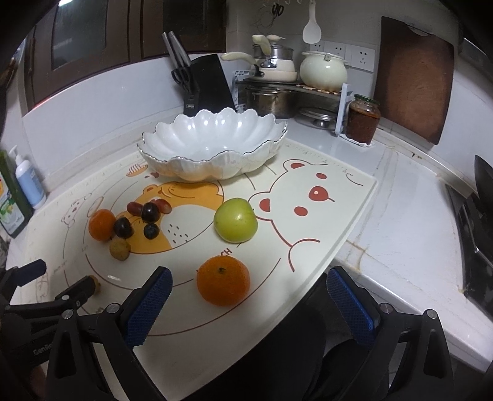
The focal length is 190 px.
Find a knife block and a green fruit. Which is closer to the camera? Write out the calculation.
Knife block: at (211, 93), depth ≈ 47.9 cm
Green fruit: at (235, 220), depth ≈ 19.1 cm
Compare the depths: 19.1 < 47.9
Closer to the camera: green fruit
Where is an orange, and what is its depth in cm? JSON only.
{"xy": [223, 279], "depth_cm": 14.6}
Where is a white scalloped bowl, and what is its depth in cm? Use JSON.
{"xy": [223, 145], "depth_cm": 40.5}
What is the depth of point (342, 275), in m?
0.09
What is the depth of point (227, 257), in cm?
16.5
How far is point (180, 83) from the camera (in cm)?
44.1
